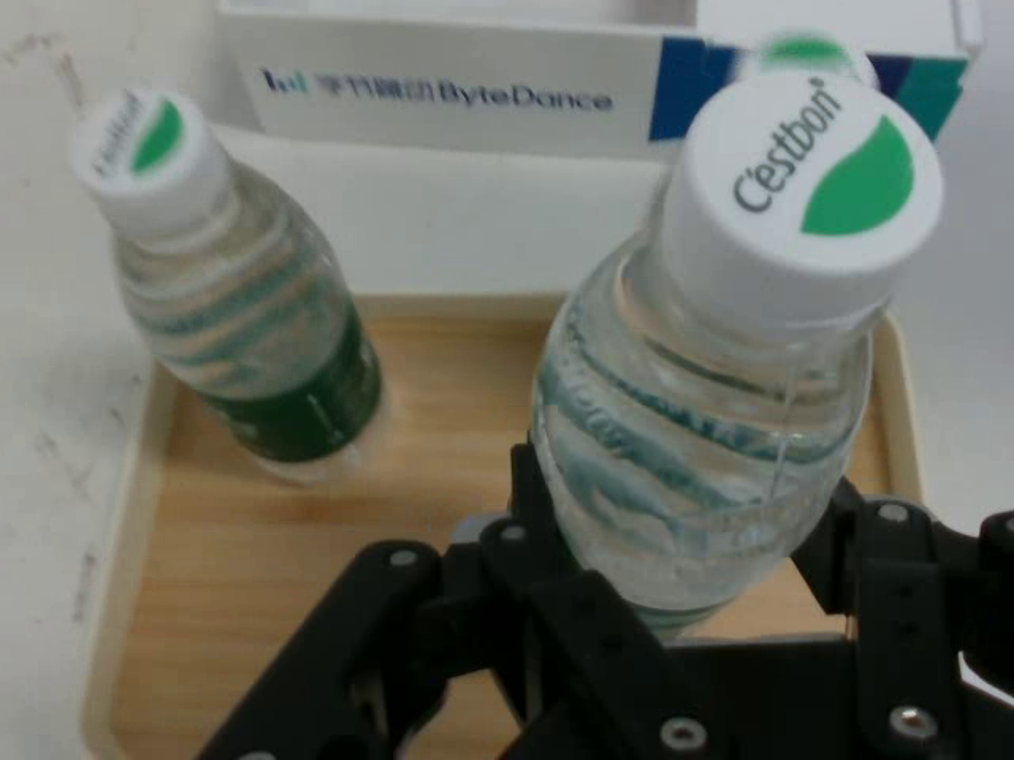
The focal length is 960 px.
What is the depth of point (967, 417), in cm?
38.4
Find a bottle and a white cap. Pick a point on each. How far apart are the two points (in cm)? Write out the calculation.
Bottle: at (238, 300), depth ≈ 25.3 cm
White cap: at (804, 198), depth ≈ 11.1 cm
Gap in the image plane ≈ 10.5 cm
Depth gap = 25.3 − 11.1 = 14.2 cm
Total distance = √(gap in the image plane² + depth gap²) = √(10.5² + 14.2²) = 17.7 cm
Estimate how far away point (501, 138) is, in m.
0.435
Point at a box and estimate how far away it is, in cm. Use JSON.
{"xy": [558, 78], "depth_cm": 39.7}
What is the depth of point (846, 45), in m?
0.372
